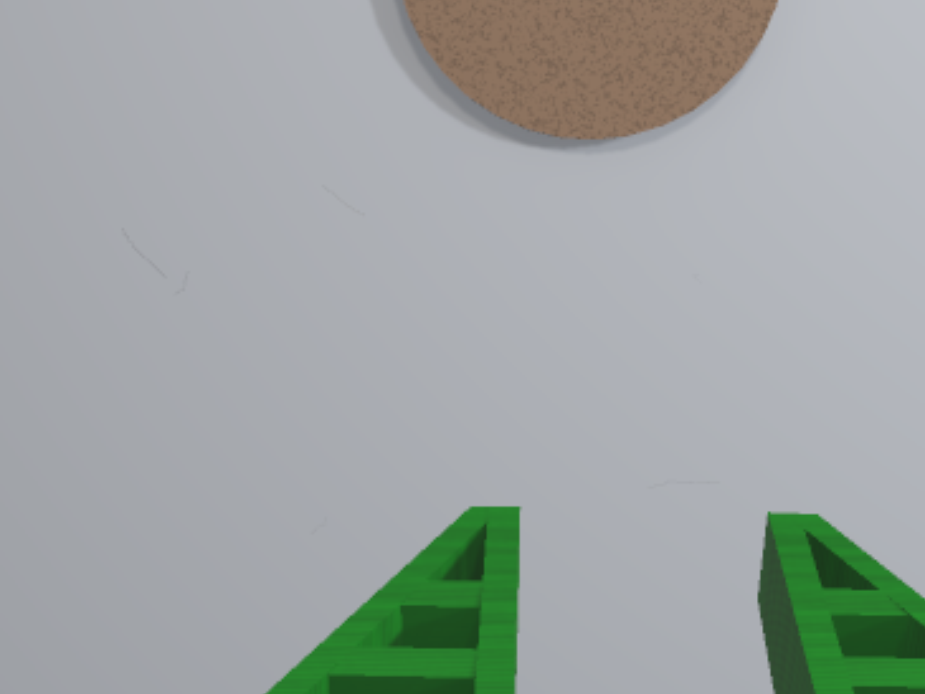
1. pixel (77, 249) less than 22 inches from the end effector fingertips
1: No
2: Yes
2
